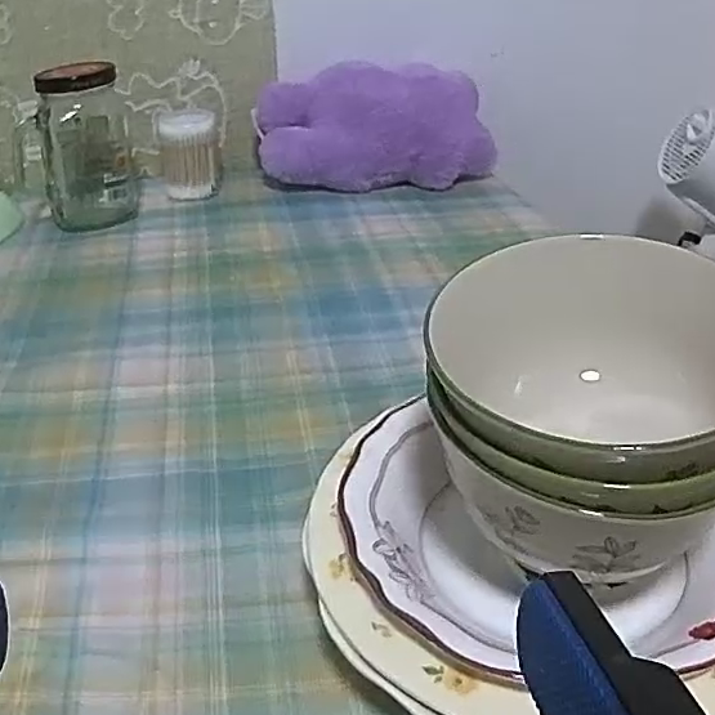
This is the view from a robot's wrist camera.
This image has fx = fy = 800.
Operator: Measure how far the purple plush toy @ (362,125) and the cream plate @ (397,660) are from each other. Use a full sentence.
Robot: The distance from the purple plush toy @ (362,125) to the cream plate @ (397,660) is 55.9 cm.
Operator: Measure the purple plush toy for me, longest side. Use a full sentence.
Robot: At its longest, the purple plush toy measures roughly 21.2 cm.
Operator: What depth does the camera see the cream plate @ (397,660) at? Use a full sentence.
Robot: The distance from the camera to the cream plate @ (397,660) is 24.4 cm.
